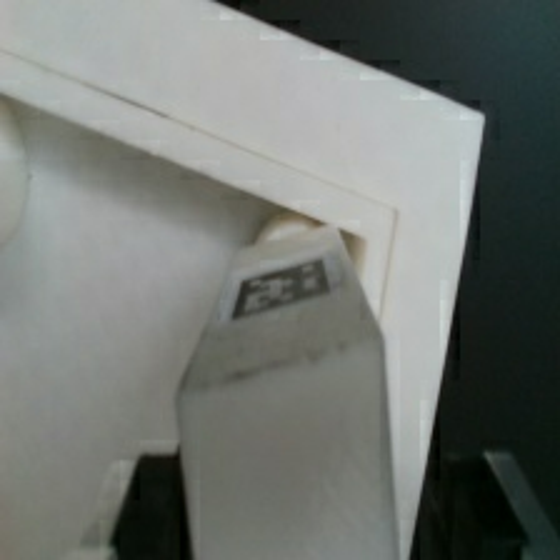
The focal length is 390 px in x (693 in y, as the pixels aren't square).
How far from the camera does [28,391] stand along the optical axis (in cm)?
15.4

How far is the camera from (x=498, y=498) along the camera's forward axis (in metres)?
0.077

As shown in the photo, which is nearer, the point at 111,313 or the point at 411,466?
the point at 411,466

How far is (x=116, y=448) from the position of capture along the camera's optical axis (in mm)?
157

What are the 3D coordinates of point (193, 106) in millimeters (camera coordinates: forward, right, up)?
(115, -26, 28)

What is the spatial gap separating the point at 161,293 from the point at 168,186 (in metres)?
0.023

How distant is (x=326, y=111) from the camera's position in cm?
11.4

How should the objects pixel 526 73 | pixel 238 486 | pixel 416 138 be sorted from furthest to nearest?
1. pixel 526 73
2. pixel 416 138
3. pixel 238 486

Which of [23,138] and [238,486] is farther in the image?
[23,138]

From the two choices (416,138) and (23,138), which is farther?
(23,138)

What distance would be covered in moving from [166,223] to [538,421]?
148mm

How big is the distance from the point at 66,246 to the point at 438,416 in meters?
0.146

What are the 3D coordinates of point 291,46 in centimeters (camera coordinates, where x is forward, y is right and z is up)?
(11.2, 0.2, 3.7)

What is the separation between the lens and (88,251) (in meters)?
0.148

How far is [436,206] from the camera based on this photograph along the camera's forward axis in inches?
4.54

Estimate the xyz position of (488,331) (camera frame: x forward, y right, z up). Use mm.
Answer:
(149, 77, -12)

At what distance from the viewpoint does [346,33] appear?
13.9 centimetres

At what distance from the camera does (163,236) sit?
14.7 centimetres

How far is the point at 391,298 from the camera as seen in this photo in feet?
0.389

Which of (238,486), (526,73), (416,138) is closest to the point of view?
(238,486)

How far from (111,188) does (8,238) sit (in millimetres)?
38

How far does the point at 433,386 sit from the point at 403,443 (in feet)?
0.046

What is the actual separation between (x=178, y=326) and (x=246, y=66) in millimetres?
65
